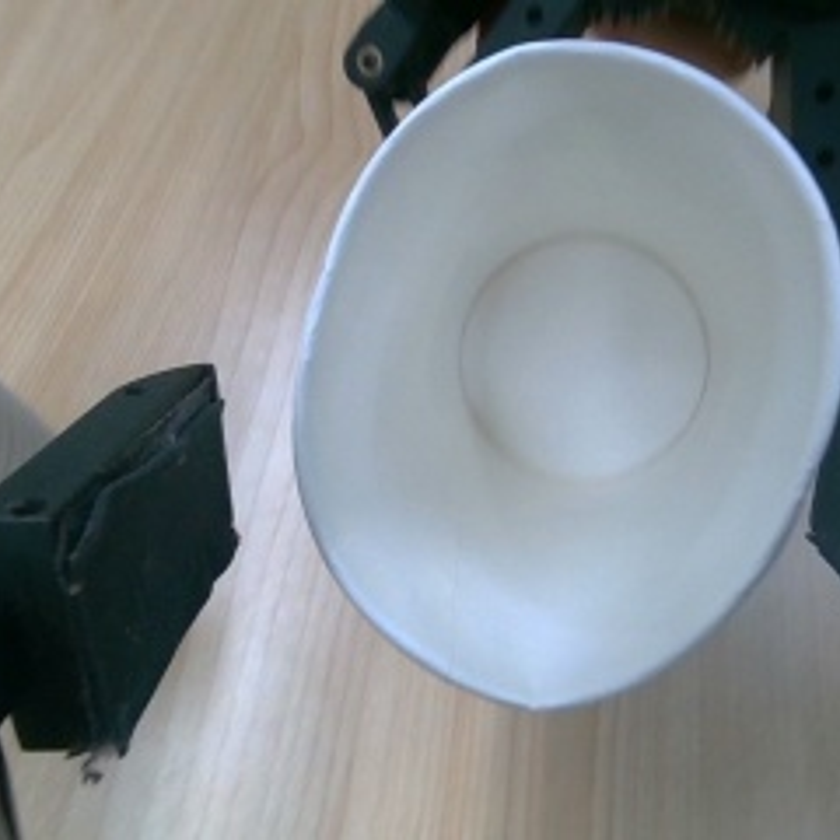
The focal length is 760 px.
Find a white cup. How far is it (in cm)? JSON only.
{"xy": [575, 348], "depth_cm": 11.4}
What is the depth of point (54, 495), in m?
0.07
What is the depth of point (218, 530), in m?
0.10
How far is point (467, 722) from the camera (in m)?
0.21
